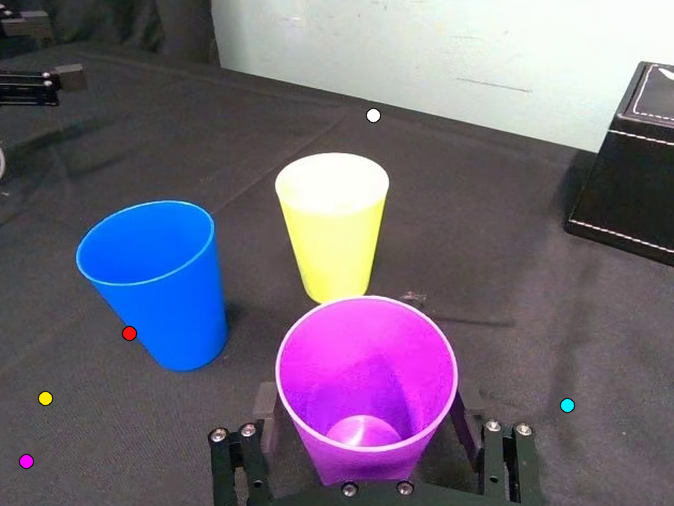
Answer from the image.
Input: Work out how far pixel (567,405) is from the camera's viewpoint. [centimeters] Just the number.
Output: 22.1
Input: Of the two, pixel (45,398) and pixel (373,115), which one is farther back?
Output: pixel (373,115)
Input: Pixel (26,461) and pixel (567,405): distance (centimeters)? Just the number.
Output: 27.7
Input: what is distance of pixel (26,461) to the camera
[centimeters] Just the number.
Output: 20.5
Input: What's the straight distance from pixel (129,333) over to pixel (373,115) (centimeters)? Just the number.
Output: 36.0
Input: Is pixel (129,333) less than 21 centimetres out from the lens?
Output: No.
